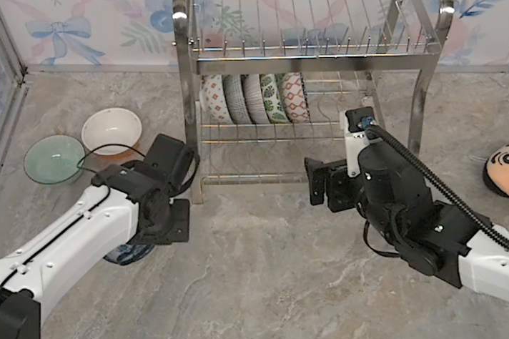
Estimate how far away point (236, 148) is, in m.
1.061
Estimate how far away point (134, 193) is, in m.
0.617
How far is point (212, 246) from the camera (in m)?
0.956
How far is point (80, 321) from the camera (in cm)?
87.1
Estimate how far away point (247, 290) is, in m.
0.905
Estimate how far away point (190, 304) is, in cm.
88.8
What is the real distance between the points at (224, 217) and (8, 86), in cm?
63.7
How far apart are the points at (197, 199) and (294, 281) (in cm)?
23.2
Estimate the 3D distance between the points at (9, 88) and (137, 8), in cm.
38.1
